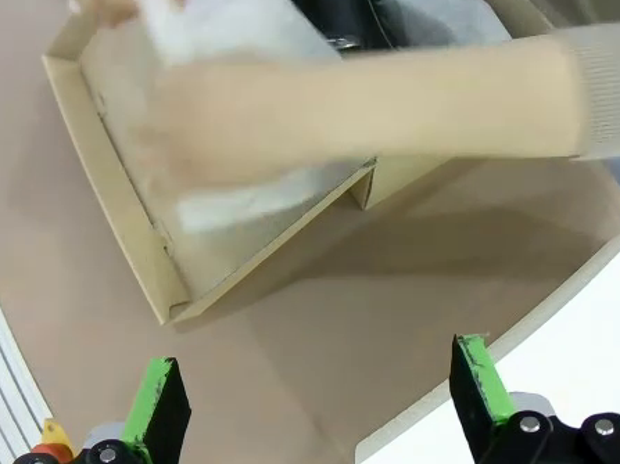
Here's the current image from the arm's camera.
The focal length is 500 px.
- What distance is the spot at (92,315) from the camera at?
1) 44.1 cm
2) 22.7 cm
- 1) 44.1 cm
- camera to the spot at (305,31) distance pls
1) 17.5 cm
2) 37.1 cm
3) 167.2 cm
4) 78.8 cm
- 2) 37.1 cm
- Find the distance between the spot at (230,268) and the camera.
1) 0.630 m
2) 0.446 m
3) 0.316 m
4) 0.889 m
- 2) 0.446 m
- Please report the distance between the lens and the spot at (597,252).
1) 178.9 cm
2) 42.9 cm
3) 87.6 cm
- 2) 42.9 cm
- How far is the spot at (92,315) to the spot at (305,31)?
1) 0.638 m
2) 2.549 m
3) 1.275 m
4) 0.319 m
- 4) 0.319 m
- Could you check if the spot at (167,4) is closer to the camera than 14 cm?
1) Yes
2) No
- 2) No
